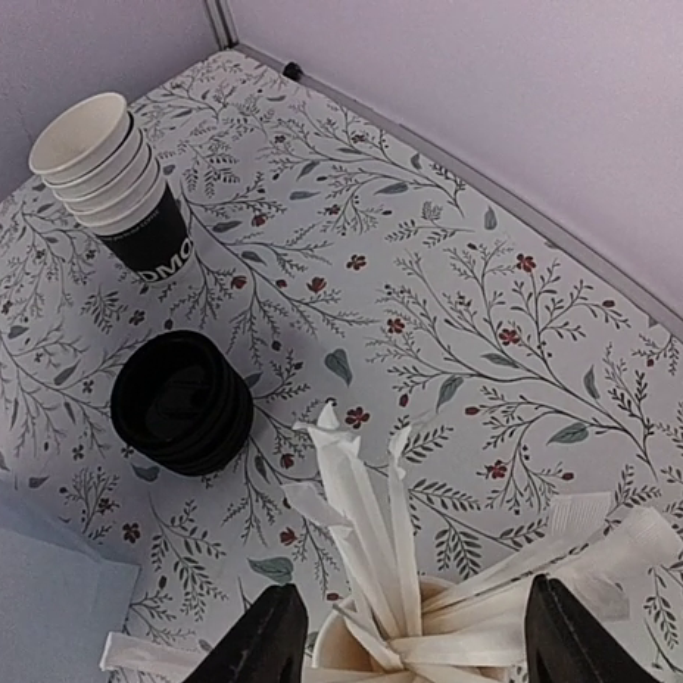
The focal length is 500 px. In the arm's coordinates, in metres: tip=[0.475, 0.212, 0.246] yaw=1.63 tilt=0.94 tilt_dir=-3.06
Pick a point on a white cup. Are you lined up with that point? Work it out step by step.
White cup: at (87, 133)
Where the gripper would land if it went straight down: (428, 603)
Gap right in the image ≈ -0.256 m
Gap up in the image ≈ 0.315 m
Image right, in the arm's axes = (cos(yaw), sin(yaw)) = (cos(1.63), sin(1.63)) = (-0.059, 0.998)
Image up, in the arm's axes = (-sin(yaw), cos(yaw)) = (-0.998, -0.059)
Move = gap right * image right + gap up * image up = -0.256 * (-0.059, 0.998) + 0.315 * (-0.998, -0.059) = (-0.299, -0.274) m
New position = tip + move = (0.475, 0.212) + (-0.299, -0.274) = (0.176, -0.062) m
Distance to move = sqrt((-0.299)^2 + (-0.274)^2) = 0.406 m
Lined up (within 0.02 m)? 0.406 >= 0.02, so no
